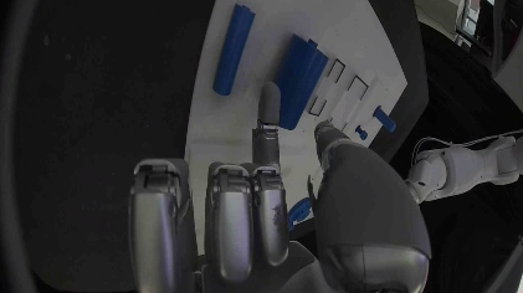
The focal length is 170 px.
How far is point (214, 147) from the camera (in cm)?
14.6
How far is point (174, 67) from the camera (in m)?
0.095
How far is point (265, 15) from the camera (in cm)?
10.7
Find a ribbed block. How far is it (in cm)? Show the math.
Pixel: (303, 73)
Opposite edges: (276, 73), (312, 91)
Apparent size = √((312 − 276)² + (91 − 73)²) = 40 px
Real size ≈ 3.1 cm
Distance from the camera = focal length × real size ÷ apparent size = 170 × 3.1 ÷ 40 = 13.2 cm
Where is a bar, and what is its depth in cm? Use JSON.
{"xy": [231, 50], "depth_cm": 9.8}
